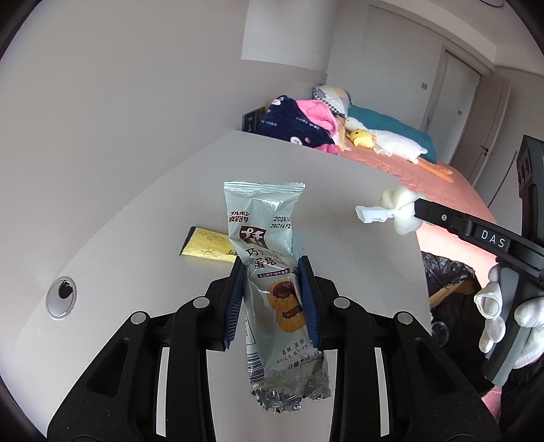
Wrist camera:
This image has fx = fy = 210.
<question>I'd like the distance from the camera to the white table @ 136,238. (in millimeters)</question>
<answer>I'd say 250 millimeters.</answer>
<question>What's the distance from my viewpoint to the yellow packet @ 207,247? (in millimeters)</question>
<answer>Roughly 247 millimeters from the viewpoint.</answer>
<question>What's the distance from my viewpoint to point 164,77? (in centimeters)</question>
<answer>It's about 26.3 centimeters away.</answer>
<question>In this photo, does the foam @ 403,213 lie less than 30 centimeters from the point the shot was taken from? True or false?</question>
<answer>True</answer>
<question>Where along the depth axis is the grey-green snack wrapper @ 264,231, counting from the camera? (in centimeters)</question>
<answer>It's 11.9 centimeters away.</answer>
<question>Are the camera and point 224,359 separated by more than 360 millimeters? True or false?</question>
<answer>False</answer>
